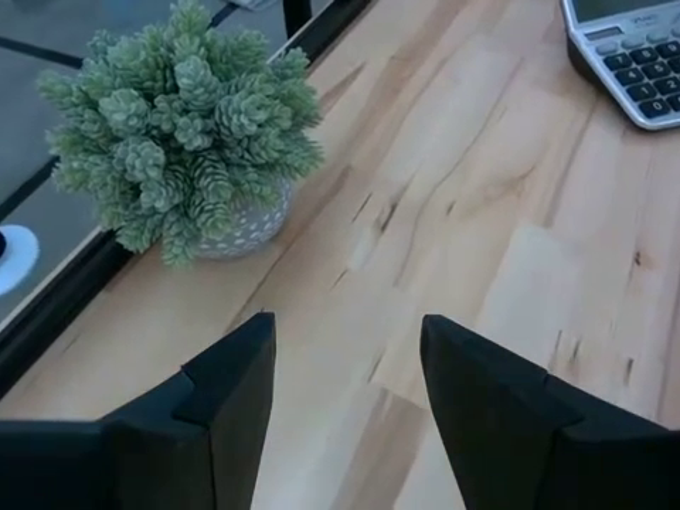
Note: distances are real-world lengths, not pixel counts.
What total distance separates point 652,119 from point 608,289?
0.157 m

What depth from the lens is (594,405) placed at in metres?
0.066

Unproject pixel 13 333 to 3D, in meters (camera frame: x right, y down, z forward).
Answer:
(-0.207, 0.050, 0.275)

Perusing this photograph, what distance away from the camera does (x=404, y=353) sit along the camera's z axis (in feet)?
0.886

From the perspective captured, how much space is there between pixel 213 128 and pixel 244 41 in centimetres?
5.3

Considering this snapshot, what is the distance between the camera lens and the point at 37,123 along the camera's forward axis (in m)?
1.975

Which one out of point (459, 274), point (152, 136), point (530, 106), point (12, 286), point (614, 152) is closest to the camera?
point (152, 136)

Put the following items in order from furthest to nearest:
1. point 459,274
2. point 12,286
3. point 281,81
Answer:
point 12,286, point 459,274, point 281,81

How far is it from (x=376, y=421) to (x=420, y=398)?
0.027 m

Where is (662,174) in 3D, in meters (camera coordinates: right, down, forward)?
(0.228, -0.057, 0.339)

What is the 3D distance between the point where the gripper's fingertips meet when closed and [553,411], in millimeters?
53

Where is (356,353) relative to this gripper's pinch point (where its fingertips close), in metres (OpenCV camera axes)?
(0.006, 0.038, 0.162)

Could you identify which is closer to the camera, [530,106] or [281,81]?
[281,81]

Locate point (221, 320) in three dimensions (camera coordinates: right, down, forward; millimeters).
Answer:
(-76, 42, 288)

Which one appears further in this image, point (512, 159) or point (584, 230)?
point (512, 159)

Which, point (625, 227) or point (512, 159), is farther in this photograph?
point (512, 159)

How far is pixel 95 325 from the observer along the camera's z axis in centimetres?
29.2

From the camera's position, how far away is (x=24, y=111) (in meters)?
2.043

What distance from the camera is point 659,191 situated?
0.329 meters

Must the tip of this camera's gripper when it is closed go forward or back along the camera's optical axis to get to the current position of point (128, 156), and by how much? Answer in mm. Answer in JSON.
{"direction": "forward", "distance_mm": 95}

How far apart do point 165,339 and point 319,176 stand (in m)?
0.167

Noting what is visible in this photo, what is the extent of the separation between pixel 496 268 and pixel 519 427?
0.806 feet

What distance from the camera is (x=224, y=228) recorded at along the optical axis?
23.8 centimetres

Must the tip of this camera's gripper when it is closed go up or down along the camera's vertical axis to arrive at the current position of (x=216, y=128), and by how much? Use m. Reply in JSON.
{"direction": "up", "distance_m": 0.083}

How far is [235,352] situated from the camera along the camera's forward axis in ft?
0.271

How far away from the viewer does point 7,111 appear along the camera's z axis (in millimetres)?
2059

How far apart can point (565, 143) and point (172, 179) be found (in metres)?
0.295
